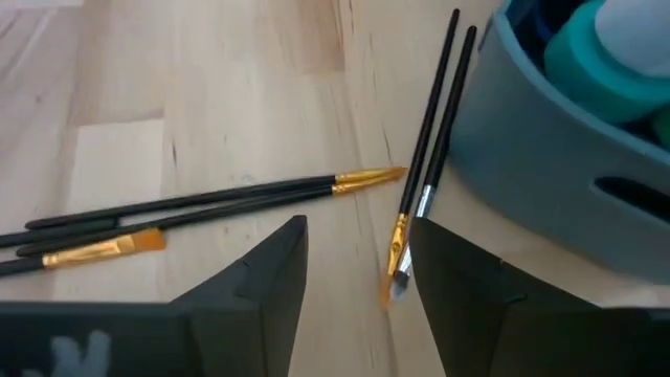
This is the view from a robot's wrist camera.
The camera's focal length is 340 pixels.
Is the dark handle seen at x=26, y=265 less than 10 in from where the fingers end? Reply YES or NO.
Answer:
YES
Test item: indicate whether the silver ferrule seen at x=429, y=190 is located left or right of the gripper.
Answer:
Right.
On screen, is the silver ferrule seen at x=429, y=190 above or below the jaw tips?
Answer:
In the 2D image, the silver ferrule seen at x=429, y=190 is above the jaw tips.
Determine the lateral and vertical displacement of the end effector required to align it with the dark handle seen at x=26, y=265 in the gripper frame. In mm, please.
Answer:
You'd move 136 mm to the left and 21 mm down.
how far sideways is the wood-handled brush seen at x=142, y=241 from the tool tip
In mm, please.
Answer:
Estimate: 91 mm to the left.
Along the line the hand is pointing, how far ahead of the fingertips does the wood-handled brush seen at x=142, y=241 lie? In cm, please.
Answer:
3.0 cm from the fingertips.
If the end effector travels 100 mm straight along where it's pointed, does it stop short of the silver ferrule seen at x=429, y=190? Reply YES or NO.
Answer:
NO
